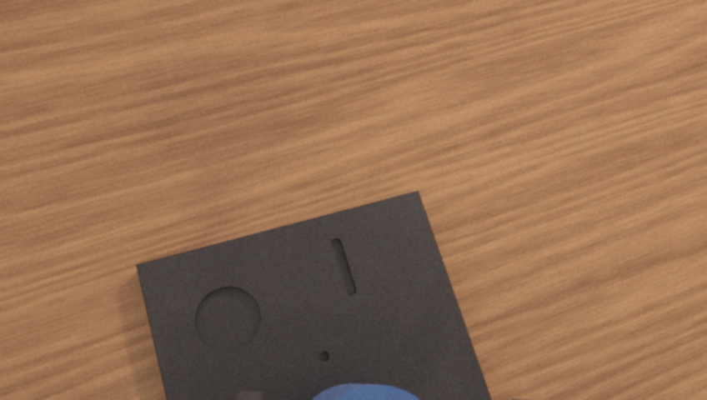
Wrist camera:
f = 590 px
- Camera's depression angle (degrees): 70 deg
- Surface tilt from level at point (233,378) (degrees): 0 deg
